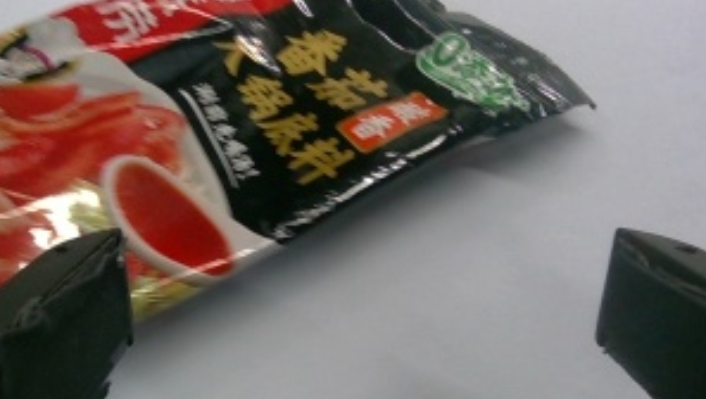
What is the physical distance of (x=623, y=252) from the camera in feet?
0.285

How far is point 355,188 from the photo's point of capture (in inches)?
5.93

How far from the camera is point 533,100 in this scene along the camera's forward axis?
0.561 feet

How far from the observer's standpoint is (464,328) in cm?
15.0

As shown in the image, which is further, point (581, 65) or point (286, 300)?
point (581, 65)

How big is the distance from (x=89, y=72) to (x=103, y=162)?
0.151ft

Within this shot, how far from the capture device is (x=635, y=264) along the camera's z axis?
8.4cm

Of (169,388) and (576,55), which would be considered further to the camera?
(576,55)

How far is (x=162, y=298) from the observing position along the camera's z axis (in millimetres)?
129

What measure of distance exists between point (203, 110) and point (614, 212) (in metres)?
0.138

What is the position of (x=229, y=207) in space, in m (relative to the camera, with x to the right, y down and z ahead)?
(-0.036, 0.002, 0.147)

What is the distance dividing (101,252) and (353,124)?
3.91 inches

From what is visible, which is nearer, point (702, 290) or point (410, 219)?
point (702, 290)

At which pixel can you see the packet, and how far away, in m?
(162, 138), 0.158 m

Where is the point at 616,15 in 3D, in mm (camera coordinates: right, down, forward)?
(114, -80, 235)

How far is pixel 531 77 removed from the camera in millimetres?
179

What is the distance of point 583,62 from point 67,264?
8.13 inches

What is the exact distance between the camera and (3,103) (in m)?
0.162
